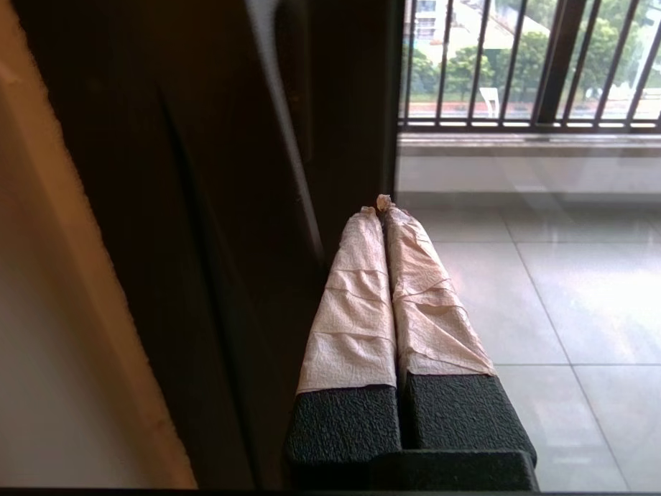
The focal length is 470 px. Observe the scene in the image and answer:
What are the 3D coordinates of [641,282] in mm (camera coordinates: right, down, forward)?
(1065, 117, 1560)

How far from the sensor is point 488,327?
1419 millimetres

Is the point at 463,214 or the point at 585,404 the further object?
the point at 463,214

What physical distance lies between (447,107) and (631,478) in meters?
1.374

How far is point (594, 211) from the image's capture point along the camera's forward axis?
1.840 meters

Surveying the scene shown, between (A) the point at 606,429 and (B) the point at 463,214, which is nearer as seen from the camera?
(A) the point at 606,429

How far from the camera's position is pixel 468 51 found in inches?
67.27

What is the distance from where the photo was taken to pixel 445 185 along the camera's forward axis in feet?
6.244

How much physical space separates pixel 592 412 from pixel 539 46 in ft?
4.180

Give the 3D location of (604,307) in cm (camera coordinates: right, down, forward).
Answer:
(88.7, 19.2, 147.7)

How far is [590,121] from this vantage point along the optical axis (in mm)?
1846

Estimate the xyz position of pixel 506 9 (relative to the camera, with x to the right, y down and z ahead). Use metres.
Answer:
(0.618, -0.836, 1.614)

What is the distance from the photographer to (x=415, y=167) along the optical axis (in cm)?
186.3

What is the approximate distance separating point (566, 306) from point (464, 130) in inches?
31.48

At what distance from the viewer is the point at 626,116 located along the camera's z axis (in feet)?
5.975

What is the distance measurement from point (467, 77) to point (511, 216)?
1.863ft

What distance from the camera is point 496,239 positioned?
1753 mm

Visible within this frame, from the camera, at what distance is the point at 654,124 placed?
1822mm

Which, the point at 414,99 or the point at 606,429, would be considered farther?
the point at 414,99

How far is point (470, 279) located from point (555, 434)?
575 mm

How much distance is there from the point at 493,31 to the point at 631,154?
28.48 inches
